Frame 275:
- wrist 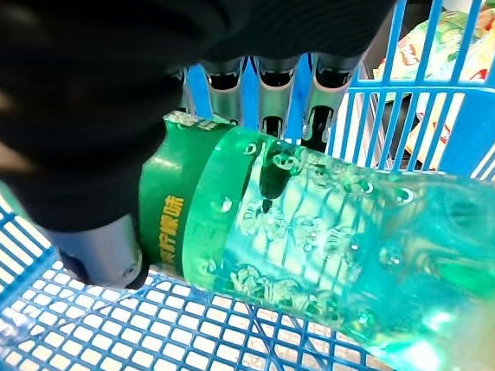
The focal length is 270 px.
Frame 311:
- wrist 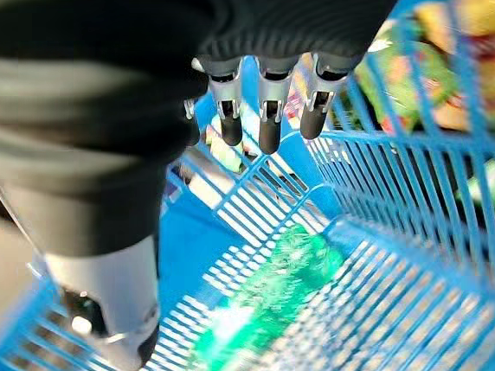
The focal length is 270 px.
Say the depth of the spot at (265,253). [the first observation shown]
Somewhere near 9.2 cm.
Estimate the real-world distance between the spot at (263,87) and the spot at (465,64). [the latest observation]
Straight line: 8.2 cm.
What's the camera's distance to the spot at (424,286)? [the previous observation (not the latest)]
Roughly 8.0 cm.
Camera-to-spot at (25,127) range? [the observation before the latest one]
Somewhere near 4.5 cm.
